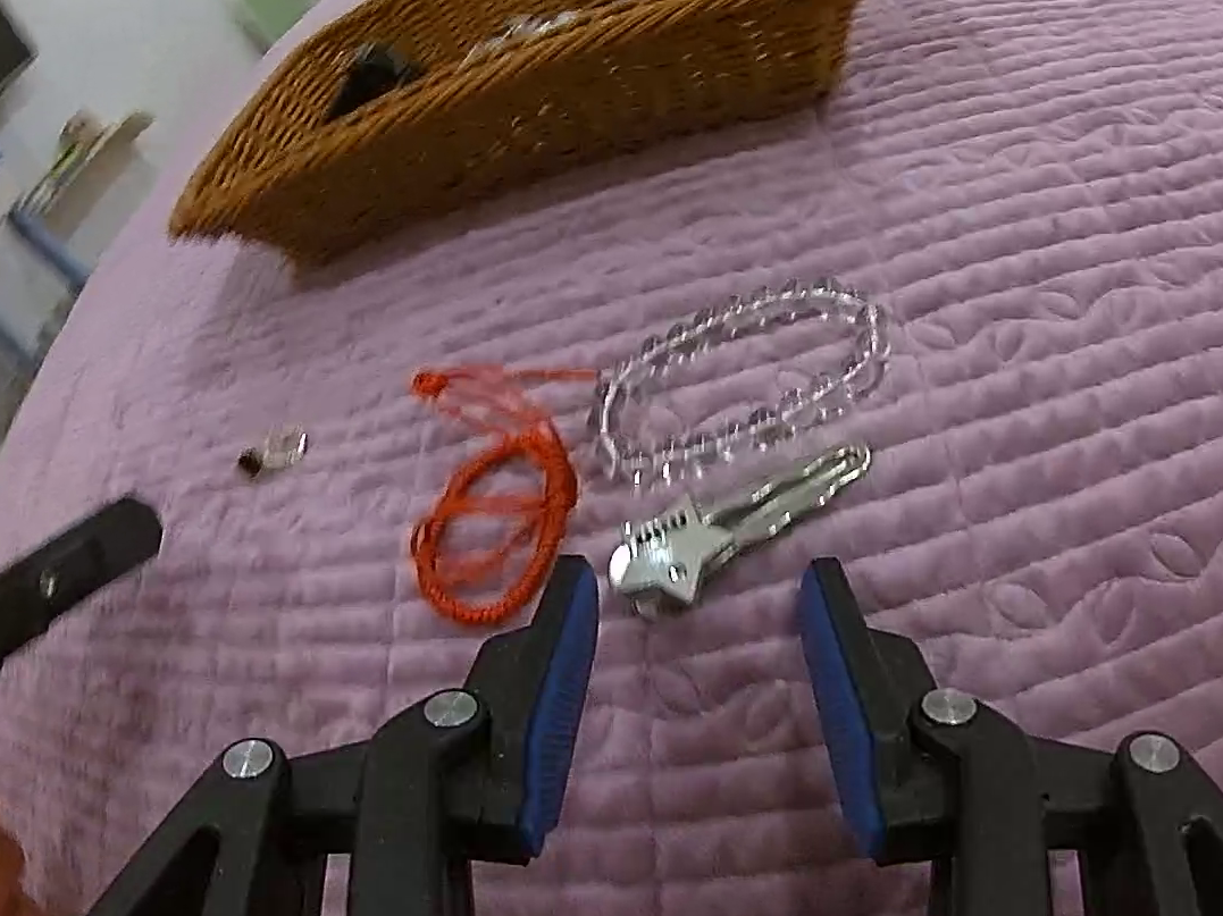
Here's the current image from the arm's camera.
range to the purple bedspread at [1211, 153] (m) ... 0.157
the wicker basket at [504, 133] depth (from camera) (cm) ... 21.4
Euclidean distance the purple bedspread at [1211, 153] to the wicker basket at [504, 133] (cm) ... 22.5
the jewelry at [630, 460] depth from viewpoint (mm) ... 156
